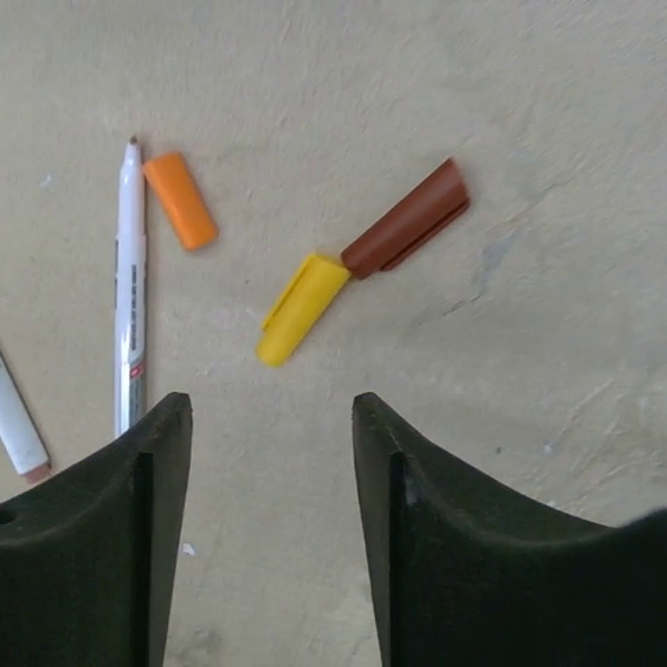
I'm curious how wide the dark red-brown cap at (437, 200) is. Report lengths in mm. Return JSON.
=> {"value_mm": 13}
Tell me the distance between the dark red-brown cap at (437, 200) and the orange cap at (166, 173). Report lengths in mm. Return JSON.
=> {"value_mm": 83}
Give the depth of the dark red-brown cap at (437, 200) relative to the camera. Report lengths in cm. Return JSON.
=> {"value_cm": 16.6}
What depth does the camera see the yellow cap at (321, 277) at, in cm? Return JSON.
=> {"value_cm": 18.2}
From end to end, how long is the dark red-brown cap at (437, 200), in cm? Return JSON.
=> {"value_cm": 4.0}
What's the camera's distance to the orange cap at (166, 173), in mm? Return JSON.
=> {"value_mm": 187}
